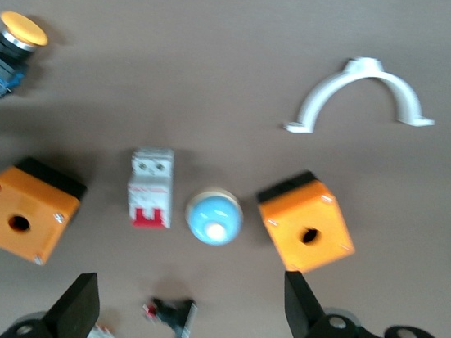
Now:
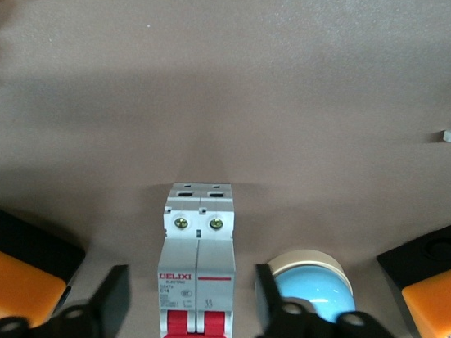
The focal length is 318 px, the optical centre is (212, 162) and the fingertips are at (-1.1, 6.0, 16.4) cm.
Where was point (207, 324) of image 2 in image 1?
[155, 214]
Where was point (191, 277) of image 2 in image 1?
[146, 190]
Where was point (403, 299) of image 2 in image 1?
[258, 209]
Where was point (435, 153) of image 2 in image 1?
[279, 135]
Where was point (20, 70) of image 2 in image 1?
[55, 82]
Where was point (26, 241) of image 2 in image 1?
[55, 178]
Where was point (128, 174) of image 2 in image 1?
[113, 141]
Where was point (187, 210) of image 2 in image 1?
[145, 159]
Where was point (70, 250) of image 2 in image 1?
[79, 185]
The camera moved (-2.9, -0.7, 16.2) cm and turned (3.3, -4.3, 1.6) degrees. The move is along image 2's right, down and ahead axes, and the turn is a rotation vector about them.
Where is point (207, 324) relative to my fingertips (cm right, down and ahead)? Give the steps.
Match in image 1: (155, 214)
Lens distortion: small
With the camera's turn undone = (155, 214) rotated by (-3.3, 4.3, -1.6) degrees = (181, 234)
Shift in y = 234 - 324 = -90 px
Pixels from centre = 234 - 162 = 72 px
Depth = (focal length * move down - pixels from centre * move ahead) / shift = (318 * (-0.7) - 72 * 16.2) / (-90) = (-222.6 - 1166.4) / (-90) = -1389 / (-90) = 15.4 cm
Right of the camera = (x - centre x) * depth / focal length = (207 - 212) * 15.4 / 318 = -0.2 cm
Down from the camera = (y - centre y) * depth / focal length = (324 - 162) * 15.4 / 318 = 7.8 cm
From the fingertips = (right, down, depth) - fingertips = (-0.2, 7.8, 15.4) - (-1.1, 6.0, 16.4) = (0.9, 1.8, -1.0) cm
Is that point where the fingertips would close? no
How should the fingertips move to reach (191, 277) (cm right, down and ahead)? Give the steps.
Match in image 1: (146, 190)
Lens distortion: small
With the camera's turn undone = (146, 190) rotated by (-3.3, 4.3, -1.6) degrees = (171, 210)
Shift in y = 210 - 277 = -67 px
Pixels from centre = 210 - 162 = 48 px
Depth = (focal length * move down - pixels from centre * move ahead) / shift = (318 * (-0.7) - 48 * 16.2) / (-67) = (-222.6 - 777.6) / (-67) = -1000.2 / (-67) = 14.9 cm
Right of the camera = (x - centre x) * depth / focal length = (191 - 212) * 14.9 / 318 = -1.0 cm
Down from the camera = (y - centre y) * depth / focal length = (277 - 162) * 14.9 / 318 = 5.4 cm
From the fingertips = (right, down, depth) - fingertips = (-1.0, 5.4, 14.9) - (-1.1, 6.0, 16.4) = (0.1, -0.6, -1.5) cm
Is that point where the fingertips would close? yes
